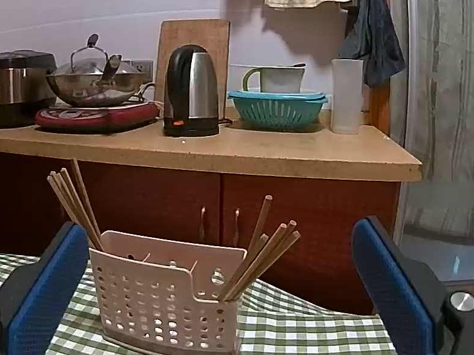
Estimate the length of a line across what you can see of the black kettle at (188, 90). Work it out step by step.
True span ≈ 13.6 cm
Endpoints: (165, 90), (217, 90)
Span in pixels = 217 − 165 = 52 px
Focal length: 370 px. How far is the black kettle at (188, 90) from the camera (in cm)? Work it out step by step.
Distance from the camera = focal length × true span / span in pixels = 370 × 13.6 / 52 = 96.8 cm
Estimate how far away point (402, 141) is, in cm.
130.2
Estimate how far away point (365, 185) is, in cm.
71.1
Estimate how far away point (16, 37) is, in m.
1.502
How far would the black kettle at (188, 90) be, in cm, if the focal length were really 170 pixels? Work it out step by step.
Distance from the camera = focal length × true span / span in pixels = 170 × 13.6 / 52 = 44.5 cm
